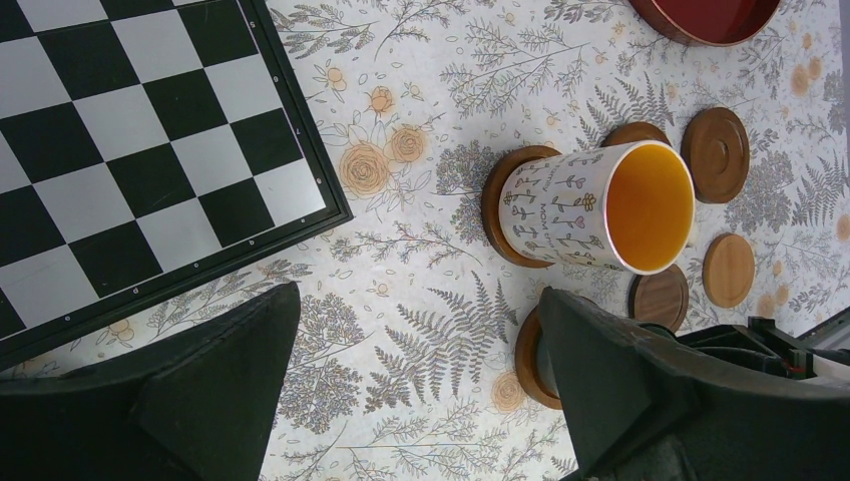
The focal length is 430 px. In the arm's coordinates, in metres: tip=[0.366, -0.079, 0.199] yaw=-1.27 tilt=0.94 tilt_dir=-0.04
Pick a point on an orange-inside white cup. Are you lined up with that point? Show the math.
Orange-inside white cup: pixel (601, 205)
Going straight down, the gripper lands at: (319, 268)
Gap right in the picture ~ 0.144 m
Gap up in the picture ~ 0.042 m
Picture right, in the arm's axes = (cos(yaw), sin(yaw)) = (cos(-1.27), sin(-1.27)) = (0.296, -0.955)
Picture up, in the arm's axes = (-sin(yaw), cos(yaw)) = (0.955, 0.296)
Move = gap right * picture right + gap up * picture up = 0.144 * (0.296, -0.955) + 0.042 * (0.955, 0.296) = (0.083, -0.125) m
New position = tip + move = (0.366, -0.079) + (0.083, -0.125) = (0.449, -0.204) m
Length of the move = sqrt(0.083**2 + (-0.125)**2) = 0.150 m
Lined up (within 0.02 m)? 0.150 >= 0.02, so no
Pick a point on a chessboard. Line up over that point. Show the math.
Chessboard: pixel (120, 140)
Going straight down, the gripper lands at: (319, 268)
Gap right in the picture ~ -0.120 m
Gap up in the picture ~ 0.077 m
Picture right, in the arm's axes = (cos(yaw), sin(yaw)) = (cos(-1.27), sin(-1.27)) = (0.296, -0.955)
Picture up, in the arm's axes = (-sin(yaw), cos(yaw)) = (0.955, 0.296)
Move = gap right * picture right + gap up * picture up = -0.120 * (0.296, -0.955) + 0.077 * (0.955, 0.296) = (0.038, 0.137) m
New position = tip + move = (0.366, -0.079) + (0.038, 0.137) = (0.404, 0.058) m
Length of the move = sqrt(0.038**2 + 0.137**2) = 0.142 m
Lined up before the move (within 0.02 m)? 0.142 >= 0.02, so no
